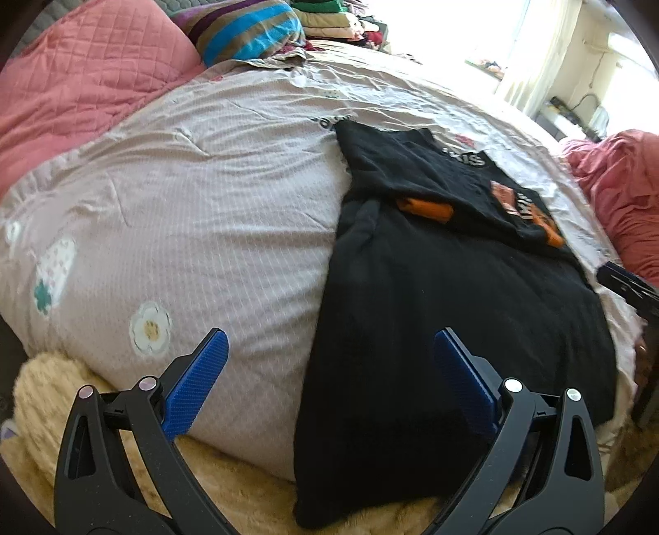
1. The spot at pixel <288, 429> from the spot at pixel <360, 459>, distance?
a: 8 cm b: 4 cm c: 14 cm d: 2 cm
b
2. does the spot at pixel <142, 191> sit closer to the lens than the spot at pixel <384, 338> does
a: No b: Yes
a
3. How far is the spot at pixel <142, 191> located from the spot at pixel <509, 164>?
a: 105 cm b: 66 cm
b
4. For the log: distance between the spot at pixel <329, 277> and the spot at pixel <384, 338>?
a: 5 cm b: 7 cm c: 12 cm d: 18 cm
a
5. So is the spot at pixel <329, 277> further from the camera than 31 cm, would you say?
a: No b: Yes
a
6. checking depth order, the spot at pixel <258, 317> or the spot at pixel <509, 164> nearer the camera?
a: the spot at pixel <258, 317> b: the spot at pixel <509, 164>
a
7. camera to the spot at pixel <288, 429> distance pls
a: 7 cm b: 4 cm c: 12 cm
c
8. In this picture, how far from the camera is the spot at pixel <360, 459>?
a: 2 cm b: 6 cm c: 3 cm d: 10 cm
d
